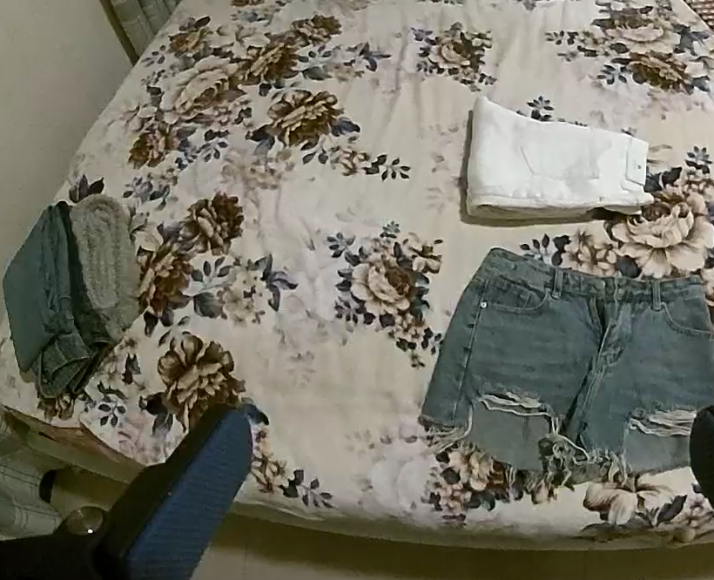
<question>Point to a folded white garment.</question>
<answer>(550, 171)</answer>
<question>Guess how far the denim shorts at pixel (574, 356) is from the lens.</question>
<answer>807 mm</answer>
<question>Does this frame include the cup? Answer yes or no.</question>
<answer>no</answer>
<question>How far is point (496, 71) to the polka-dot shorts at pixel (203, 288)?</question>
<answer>can't see any polka-dot shorts</answer>
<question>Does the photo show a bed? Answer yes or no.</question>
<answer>yes</answer>
